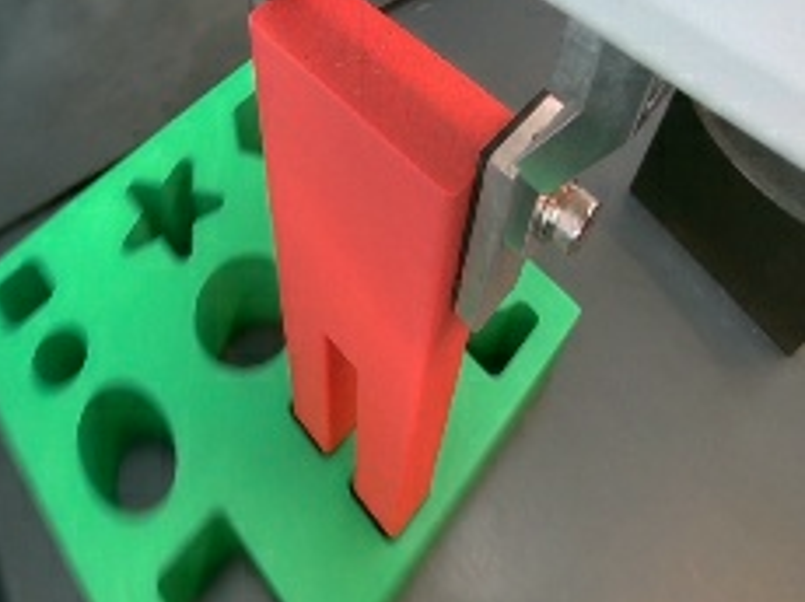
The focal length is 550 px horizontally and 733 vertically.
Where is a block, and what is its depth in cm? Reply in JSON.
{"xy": [148, 341], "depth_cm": 26.7}
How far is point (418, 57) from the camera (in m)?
0.126
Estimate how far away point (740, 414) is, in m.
0.302
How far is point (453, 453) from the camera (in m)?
0.243
